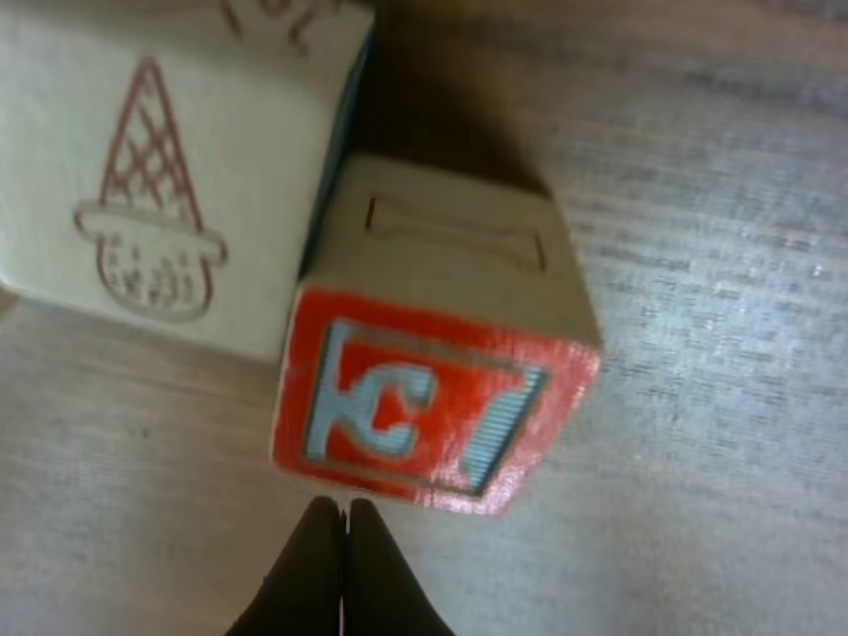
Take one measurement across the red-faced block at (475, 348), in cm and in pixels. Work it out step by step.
Real size ≈ 3.0 cm
Endpoints: (295, 305), (592, 377)
Apparent size = √((592 − 295)² + (377 − 305)²) = 306 px
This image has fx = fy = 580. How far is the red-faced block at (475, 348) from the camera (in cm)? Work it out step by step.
Depth = focal length × real size / apparent size = 580 × 3.0 / 306 = 5.7 cm
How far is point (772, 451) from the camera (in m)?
0.099
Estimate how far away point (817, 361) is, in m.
0.086
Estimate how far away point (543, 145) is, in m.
0.072
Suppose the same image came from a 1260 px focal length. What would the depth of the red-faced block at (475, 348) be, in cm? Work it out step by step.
Depth = focal length × real size / apparent size = 1260 × 3.0 / 306 = 12.4 cm
